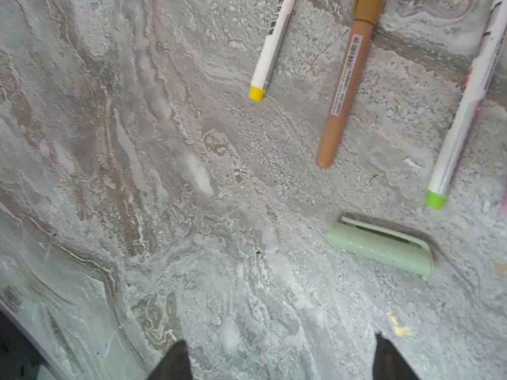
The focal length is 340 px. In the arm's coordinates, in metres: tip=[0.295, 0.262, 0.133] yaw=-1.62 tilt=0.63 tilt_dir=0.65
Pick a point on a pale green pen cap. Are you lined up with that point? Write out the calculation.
Pale green pen cap: pixel (395, 249)
Going straight down, the gripper lands at: (358, 259)
Offset right in the image ~ 0.021 m
Offset up in the image ~ 0.008 m
Image right, in the arm's axes = (cos(yaw), sin(yaw)) = (cos(-1.62), sin(-1.62)) = (-0.049, -0.999)
Image up, in the arm's axes = (-sin(yaw), cos(yaw)) = (0.999, -0.049)
Move = offset right * image right + offset up * image up = 0.021 * (-0.049, -0.999) + 0.008 * (0.999, -0.049) = (0.007, -0.021) m
Target = tip + move = (0.295, 0.262) + (0.007, -0.021) = (0.302, 0.241) m
Distance to move = sqrt(0.007**2 + (-0.021)**2) = 0.022 m
Lined up (within 0.02 m)? 0.022 >= 0.02, so no
